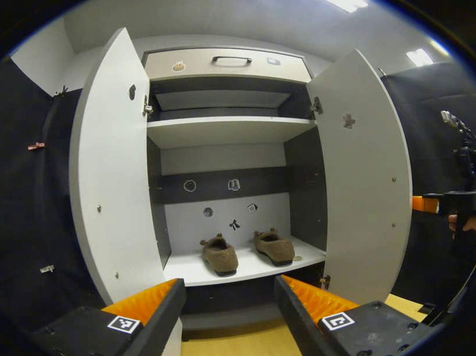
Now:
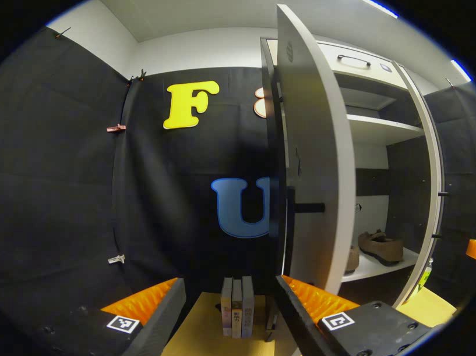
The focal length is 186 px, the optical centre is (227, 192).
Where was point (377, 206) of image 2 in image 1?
[277, 204]
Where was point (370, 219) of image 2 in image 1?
[268, 217]
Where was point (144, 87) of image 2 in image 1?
[63, 104]
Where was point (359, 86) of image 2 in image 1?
[240, 86]
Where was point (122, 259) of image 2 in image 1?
[51, 268]
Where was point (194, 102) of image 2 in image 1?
hidden
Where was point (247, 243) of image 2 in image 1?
hidden
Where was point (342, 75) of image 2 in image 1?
[214, 77]
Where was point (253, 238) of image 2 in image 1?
hidden
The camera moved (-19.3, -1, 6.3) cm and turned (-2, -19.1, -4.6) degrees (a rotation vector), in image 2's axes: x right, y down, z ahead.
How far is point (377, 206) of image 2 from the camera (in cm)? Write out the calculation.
Same point in image 1: (277, 204)
Lens distortion: too large to triangulate
Depth ≈ 57.8 cm
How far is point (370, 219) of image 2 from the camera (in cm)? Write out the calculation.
Same point in image 1: (268, 217)
Lens distortion: too large to triangulate
Depth ≈ 58.5 cm
